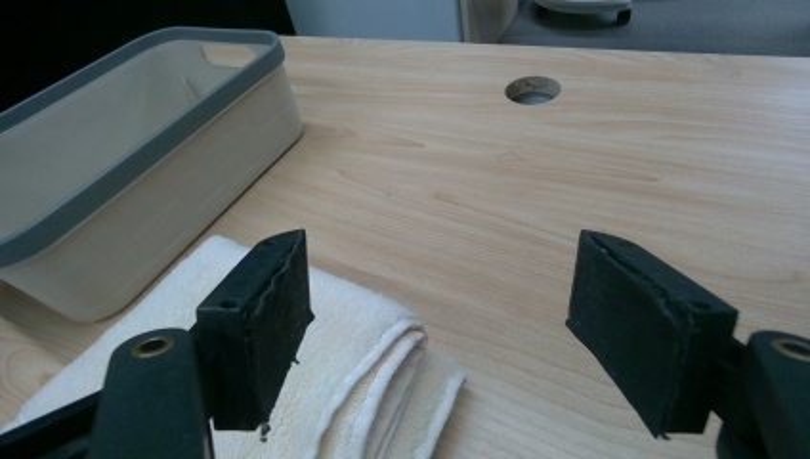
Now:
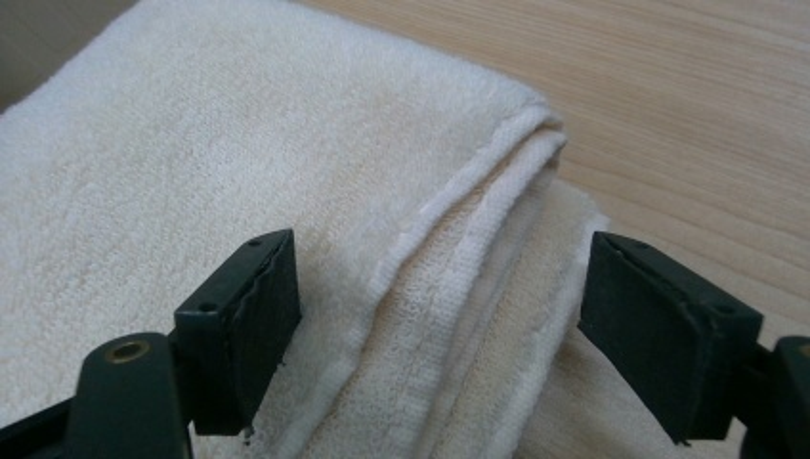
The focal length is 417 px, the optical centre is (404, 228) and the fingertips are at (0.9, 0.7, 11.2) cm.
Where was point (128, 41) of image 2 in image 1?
[178, 279]
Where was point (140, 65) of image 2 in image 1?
[178, 291]
